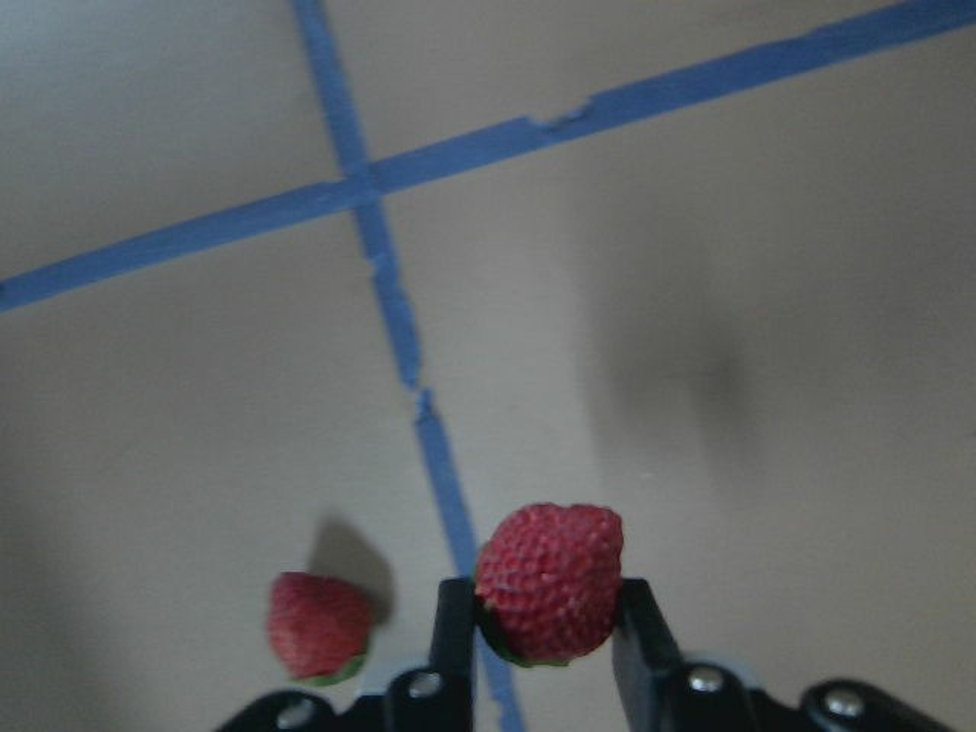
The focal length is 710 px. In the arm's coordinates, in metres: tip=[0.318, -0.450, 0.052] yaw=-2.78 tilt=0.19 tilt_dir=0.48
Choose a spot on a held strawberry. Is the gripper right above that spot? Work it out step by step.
Held strawberry: at (549, 580)
Going straight down, the gripper lands at: (544, 622)
Offset right in the picture: about 0.003 m
Offset up in the picture: about 0.020 m
Picture right, in the arm's axes = (cos(yaw), sin(yaw)) = (cos(-2.78), sin(-2.78)) = (-0.935, -0.354)
Picture up, in the arm's axes = (-sin(yaw), cos(yaw)) = (0.354, -0.935)
Move = offset right * picture right + offset up * picture up = 0.003 * (-0.935, -0.354) + 0.020 * (0.354, -0.935) = (0.004, -0.020) m
Goal = tip + move = (0.318, -0.450) + (0.004, -0.020) = (0.322, -0.470) m
Distance to move = sqrt(0.004^2 + (-0.020)^2) = 0.02040 m
Lined up (within 0.02 m)? 0.02040 >= 0.02, so no
